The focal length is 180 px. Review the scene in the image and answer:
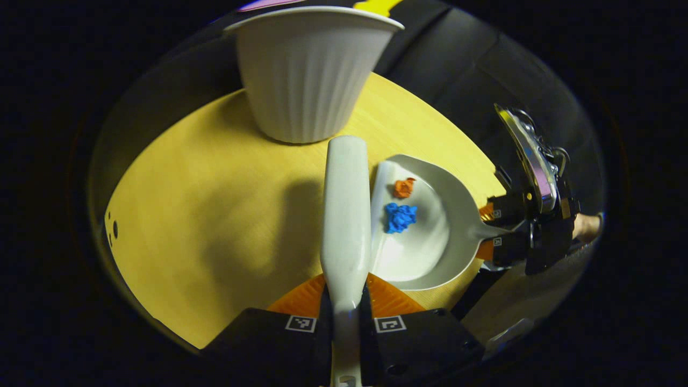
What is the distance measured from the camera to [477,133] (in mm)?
489

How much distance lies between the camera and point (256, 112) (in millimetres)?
195

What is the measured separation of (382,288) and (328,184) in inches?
3.68

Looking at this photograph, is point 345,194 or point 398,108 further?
point 398,108

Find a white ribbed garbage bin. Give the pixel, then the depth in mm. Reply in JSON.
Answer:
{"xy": [312, 75], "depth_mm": 132}

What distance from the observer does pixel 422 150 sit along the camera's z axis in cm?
31.6

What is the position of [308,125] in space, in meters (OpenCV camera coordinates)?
(-0.049, -0.115, 0.219)

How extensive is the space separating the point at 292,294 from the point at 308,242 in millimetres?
128

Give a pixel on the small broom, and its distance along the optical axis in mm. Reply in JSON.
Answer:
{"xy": [344, 215], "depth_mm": 111}

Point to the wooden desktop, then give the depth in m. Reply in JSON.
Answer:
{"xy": [215, 226], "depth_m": 0.194}

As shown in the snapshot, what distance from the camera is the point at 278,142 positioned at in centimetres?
26.4

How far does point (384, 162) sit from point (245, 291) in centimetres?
31.4

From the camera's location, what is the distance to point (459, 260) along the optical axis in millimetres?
215

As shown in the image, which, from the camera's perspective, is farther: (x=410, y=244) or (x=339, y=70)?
(x=410, y=244)

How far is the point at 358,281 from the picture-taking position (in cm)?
9.6

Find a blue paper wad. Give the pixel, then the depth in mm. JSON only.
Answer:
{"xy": [400, 217], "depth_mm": 234}

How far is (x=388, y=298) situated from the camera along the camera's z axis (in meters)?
0.090

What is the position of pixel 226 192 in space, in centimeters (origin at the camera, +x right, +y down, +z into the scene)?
(-17.6, -0.9, 21.4)

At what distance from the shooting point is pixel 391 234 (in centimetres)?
24.5

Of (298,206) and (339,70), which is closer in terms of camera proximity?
(339,70)

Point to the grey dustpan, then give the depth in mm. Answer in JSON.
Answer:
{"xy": [429, 242], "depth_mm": 253}

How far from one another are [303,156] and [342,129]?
0.311ft

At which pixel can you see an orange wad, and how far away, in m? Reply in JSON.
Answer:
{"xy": [404, 187], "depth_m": 0.262}
